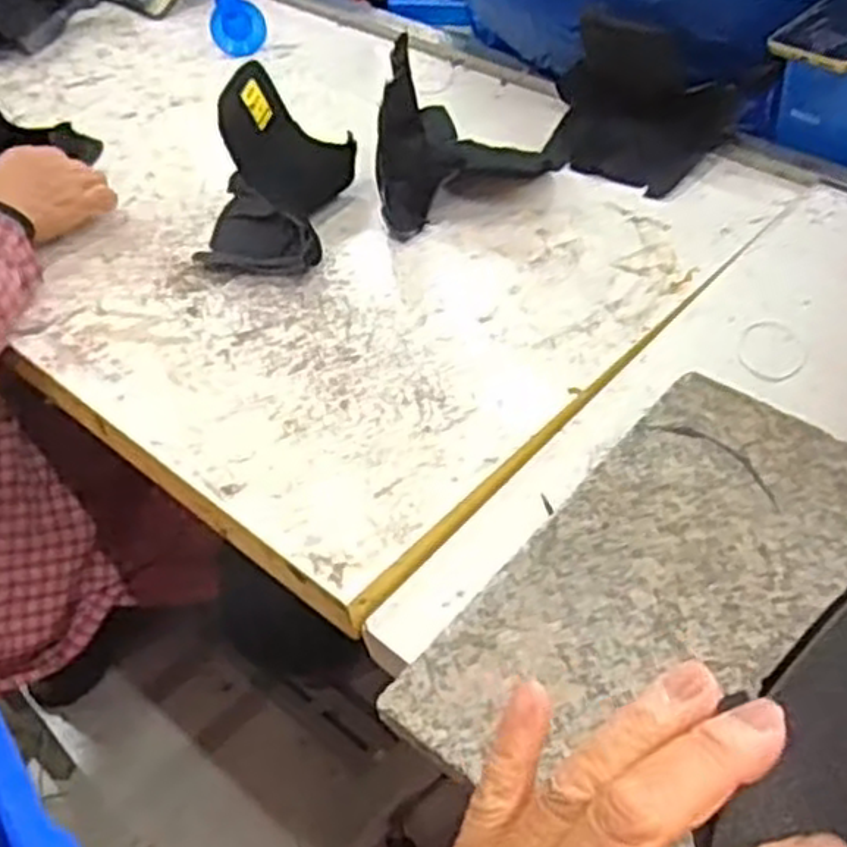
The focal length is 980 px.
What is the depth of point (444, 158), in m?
0.764
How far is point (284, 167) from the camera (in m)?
0.724
